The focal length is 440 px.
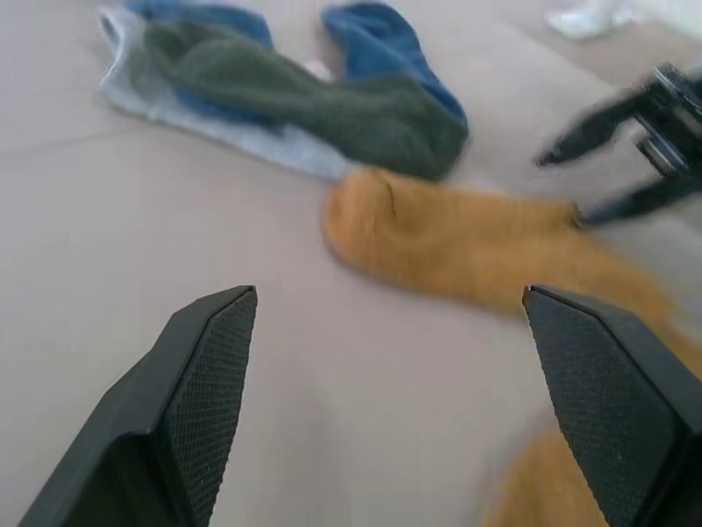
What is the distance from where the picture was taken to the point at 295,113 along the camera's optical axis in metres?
0.225

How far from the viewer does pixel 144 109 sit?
0.236 meters

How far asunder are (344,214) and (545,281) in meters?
0.102

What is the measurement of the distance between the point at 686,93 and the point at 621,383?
22.9 centimetres

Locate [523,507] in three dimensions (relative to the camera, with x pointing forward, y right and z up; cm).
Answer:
(13.8, 5.6, -7.8)

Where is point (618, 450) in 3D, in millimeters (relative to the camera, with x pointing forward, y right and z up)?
(69, 43, -30)

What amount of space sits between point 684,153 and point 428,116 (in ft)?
0.442

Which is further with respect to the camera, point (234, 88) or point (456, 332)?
point (234, 88)

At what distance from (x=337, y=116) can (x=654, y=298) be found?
0.185 metres

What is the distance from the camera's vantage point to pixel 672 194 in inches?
8.59

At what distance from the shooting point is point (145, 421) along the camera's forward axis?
58 millimetres

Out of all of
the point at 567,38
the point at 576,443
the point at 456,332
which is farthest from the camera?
the point at 567,38

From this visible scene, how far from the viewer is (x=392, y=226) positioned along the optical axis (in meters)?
0.205

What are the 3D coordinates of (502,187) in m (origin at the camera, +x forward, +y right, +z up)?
(0.263, 0.093, 0.049)

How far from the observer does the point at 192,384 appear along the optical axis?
6.5cm

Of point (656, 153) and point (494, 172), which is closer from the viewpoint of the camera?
point (656, 153)

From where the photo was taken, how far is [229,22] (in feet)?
0.933

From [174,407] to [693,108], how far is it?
273 mm

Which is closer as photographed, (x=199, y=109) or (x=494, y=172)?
(x=199, y=109)

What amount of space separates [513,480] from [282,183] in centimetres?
16.6

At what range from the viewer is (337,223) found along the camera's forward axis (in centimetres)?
20.3

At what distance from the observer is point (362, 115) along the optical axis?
0.786 feet

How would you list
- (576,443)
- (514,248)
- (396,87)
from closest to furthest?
(576,443), (514,248), (396,87)
